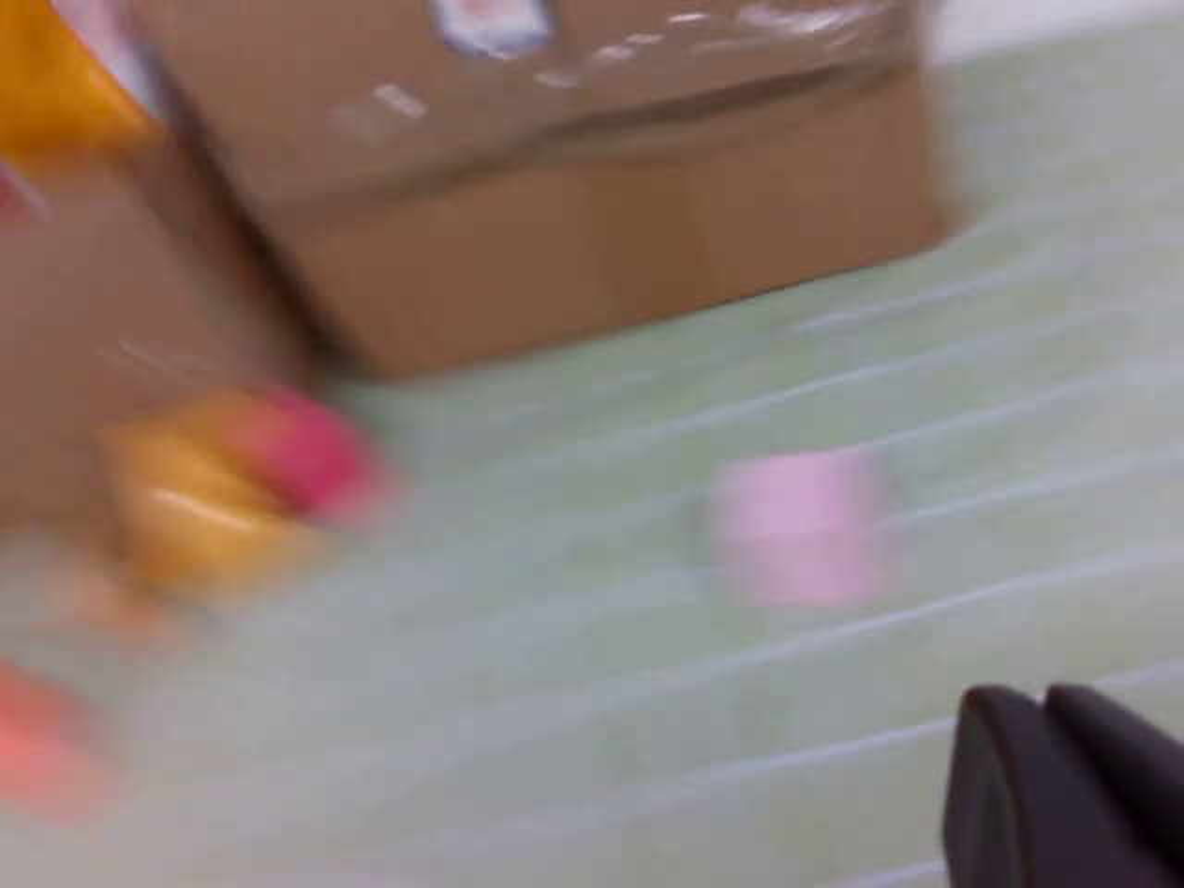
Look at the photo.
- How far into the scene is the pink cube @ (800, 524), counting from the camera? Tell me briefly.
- The range from the camera to the pink cube @ (800, 524) is 33.4 centimetres.
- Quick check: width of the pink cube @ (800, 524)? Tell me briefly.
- A gripper closing on the pink cube @ (800, 524) needs an opening of about 5.5 centimetres.
